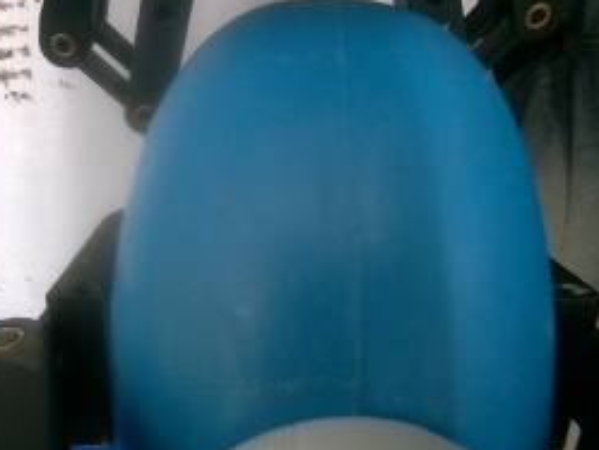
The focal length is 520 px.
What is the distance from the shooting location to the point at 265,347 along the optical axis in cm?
6.2

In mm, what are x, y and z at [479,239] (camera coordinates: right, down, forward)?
(22, 2, 67)

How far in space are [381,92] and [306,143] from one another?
0.041ft

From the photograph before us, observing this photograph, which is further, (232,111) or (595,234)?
(595,234)

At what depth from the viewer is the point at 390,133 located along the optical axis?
6.8 centimetres

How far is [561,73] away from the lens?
44.2cm

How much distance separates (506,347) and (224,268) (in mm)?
36

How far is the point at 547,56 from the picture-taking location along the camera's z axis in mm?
460

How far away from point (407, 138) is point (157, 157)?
3.4 centimetres

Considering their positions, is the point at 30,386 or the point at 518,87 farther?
the point at 518,87

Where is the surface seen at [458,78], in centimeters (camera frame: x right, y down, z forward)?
(2.2, -2.0, 7.5)

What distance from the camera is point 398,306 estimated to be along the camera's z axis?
0.064 m

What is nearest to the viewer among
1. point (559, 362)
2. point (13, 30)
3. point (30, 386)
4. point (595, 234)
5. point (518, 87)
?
point (30, 386)

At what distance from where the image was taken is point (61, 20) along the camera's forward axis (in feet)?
0.322

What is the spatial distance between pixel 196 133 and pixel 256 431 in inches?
1.52

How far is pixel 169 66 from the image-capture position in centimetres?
11.1

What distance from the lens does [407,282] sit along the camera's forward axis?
0.064 meters

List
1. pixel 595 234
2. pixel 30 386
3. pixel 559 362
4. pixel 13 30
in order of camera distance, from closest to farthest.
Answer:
pixel 30 386
pixel 559 362
pixel 13 30
pixel 595 234

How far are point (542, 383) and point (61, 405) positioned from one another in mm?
62

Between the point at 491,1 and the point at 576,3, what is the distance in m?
0.374

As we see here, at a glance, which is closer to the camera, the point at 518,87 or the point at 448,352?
the point at 448,352

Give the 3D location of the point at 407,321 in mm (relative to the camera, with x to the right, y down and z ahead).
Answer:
(13, 11, 63)

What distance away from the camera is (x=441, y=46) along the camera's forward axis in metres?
0.077
